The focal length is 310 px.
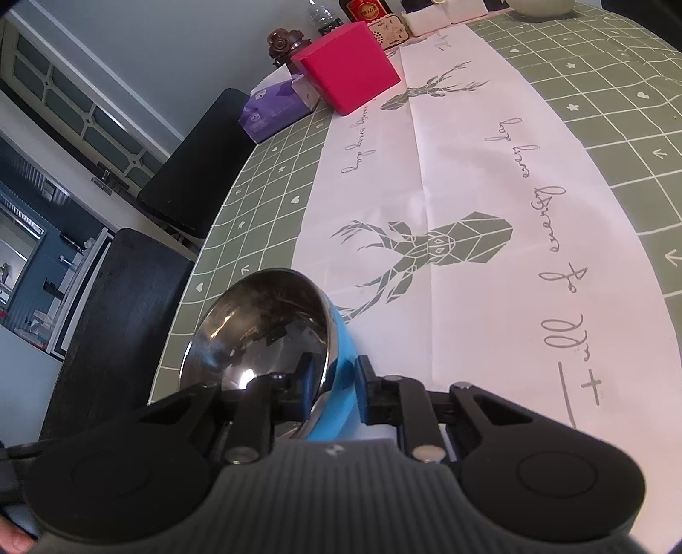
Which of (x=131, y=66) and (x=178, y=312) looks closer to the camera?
(x=178, y=312)

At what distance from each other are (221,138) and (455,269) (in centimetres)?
60.2

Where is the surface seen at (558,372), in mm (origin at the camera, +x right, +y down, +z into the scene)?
(120, 45, 139)

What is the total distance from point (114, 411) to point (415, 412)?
0.439 metres

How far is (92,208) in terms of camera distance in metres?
1.346

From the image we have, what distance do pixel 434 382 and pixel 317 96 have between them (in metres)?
0.573

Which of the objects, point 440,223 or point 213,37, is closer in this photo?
point 440,223

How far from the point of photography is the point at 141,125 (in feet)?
2.974

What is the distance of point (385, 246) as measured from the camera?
26.1 cm

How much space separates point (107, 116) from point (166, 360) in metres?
1.352

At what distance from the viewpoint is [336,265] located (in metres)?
0.283

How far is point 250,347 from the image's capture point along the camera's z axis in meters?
0.211

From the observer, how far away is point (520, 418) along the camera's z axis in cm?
6.7

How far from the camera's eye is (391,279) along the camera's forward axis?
0.239m

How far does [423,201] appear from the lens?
0.261 metres

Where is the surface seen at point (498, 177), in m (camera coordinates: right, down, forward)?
(0.133, -0.091, 0.228)

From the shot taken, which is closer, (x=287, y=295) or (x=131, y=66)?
(x=287, y=295)
